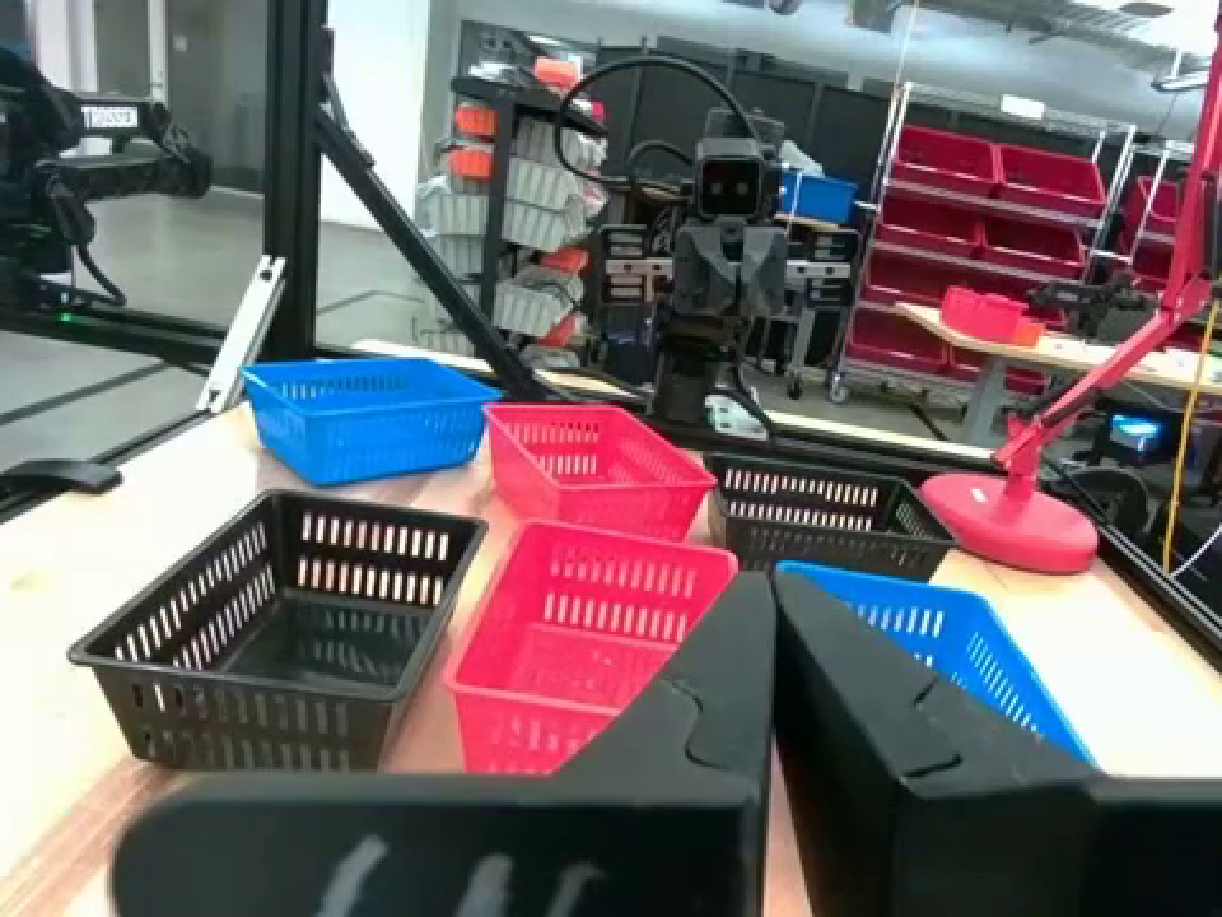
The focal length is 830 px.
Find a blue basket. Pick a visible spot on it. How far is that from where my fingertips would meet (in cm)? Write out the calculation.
Where the fingertips would meet: pixel (767, 602), depth ≈ 10.9 cm
Blue basket: pixel (362, 419), depth ≈ 53.5 cm
Ahead = object depth − fingertip depth = 53.5 − 10.9 = 42.6 cm
Right of the fingertips ≈ -22.1 cm
Down from the fingertips ≈ -4.6 cm
Distance = √(ahead² + right² + down²) = √(42.6² + (-22.1)² + (-4.6)²) = 48.2 cm
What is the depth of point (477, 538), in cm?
39.4
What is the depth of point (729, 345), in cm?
72.2
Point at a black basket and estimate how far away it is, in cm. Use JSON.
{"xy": [260, 658], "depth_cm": 36.0}
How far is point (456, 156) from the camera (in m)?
2.53
